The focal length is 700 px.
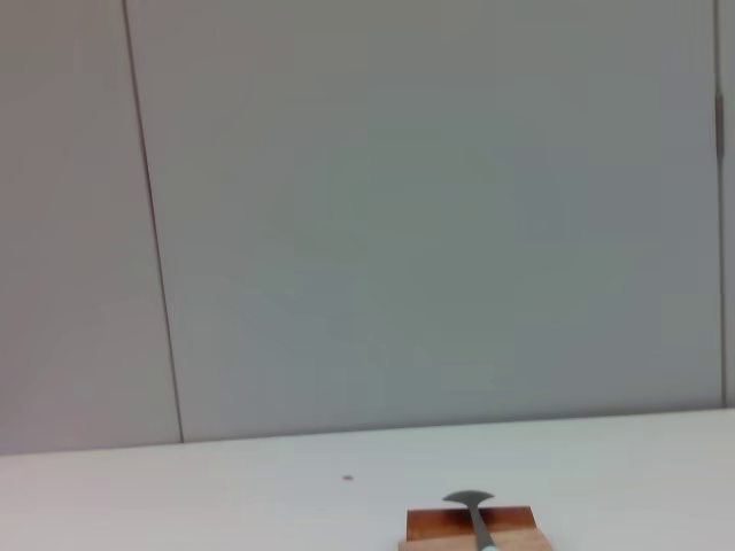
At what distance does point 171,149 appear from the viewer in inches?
19.66

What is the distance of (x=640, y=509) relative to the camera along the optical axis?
1.211 feet

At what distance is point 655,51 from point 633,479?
0.278 meters

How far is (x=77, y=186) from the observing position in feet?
1.663

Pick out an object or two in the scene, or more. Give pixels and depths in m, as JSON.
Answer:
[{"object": "spoon", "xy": [474, 513], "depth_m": 0.335}]

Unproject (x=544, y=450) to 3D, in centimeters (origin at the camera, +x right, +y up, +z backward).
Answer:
(12.1, -11.3, -45.9)

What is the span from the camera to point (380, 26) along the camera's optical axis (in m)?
0.477

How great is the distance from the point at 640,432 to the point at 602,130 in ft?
0.676

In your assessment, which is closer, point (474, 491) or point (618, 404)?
point (474, 491)

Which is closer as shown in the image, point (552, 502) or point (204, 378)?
point (552, 502)

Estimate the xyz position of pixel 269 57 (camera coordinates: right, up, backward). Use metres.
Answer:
(-0.062, 0.152, -0.485)

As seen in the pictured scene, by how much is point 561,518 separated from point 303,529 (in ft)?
0.447

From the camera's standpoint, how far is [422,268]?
1.656 feet

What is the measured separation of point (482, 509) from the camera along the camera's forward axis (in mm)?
349

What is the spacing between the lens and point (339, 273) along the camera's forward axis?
509 mm

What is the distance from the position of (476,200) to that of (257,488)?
24.3 centimetres

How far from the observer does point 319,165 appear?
0.496 meters

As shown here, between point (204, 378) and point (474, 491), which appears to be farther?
point (204, 378)
